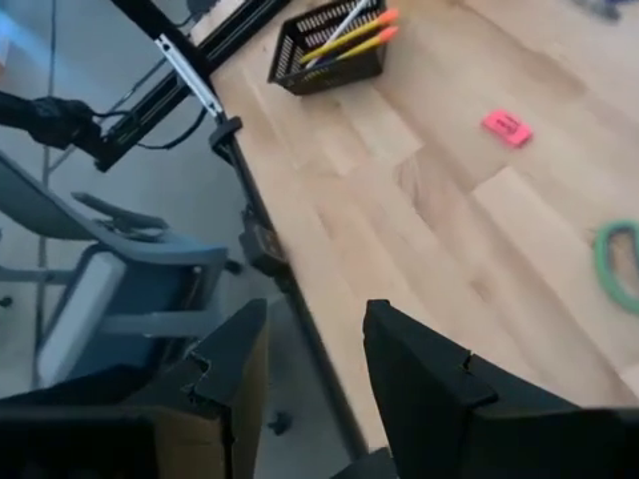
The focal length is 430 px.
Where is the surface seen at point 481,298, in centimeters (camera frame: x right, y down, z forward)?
(13.8, 5.1, 38.7)

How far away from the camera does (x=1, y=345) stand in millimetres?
2490

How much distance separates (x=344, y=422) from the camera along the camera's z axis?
39.9 centimetres

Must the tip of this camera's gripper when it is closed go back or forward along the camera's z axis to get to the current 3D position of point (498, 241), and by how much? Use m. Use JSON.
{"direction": "forward", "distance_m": 0.290}

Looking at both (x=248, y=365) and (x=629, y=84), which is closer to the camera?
(x=248, y=365)

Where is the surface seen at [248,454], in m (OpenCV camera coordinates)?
(-0.013, 0.040, 0.078)

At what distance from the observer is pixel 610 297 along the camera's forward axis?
0.343 meters

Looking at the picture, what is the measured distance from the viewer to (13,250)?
112.05 inches

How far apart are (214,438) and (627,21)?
0.524 metres

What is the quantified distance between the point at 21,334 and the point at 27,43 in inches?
154.61

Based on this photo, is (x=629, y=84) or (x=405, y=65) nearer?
(x=629, y=84)

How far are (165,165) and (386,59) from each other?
189.0 cm

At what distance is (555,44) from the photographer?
0.450 m

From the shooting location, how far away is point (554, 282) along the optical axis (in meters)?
0.365

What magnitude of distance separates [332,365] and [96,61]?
148.82 inches

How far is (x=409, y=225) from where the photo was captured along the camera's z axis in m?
0.448

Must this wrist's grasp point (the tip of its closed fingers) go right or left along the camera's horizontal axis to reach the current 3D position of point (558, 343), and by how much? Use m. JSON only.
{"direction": "right", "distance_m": 0.181}

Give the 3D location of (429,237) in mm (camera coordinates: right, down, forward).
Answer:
(106, -2, 433)

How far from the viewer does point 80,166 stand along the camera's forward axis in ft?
9.007

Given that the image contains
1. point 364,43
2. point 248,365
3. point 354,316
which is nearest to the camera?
point 248,365

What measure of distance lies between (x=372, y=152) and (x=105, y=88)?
3189mm

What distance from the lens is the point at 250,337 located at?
8.1 cm

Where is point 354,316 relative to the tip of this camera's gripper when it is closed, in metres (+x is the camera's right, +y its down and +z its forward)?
(0.034, 0.057, 0.329)

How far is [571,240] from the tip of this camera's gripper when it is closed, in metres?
0.333

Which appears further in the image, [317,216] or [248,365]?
[317,216]

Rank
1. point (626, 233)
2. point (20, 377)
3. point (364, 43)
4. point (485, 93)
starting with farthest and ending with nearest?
point (20, 377) → point (364, 43) → point (485, 93) → point (626, 233)

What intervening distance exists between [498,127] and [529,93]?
0.045 meters
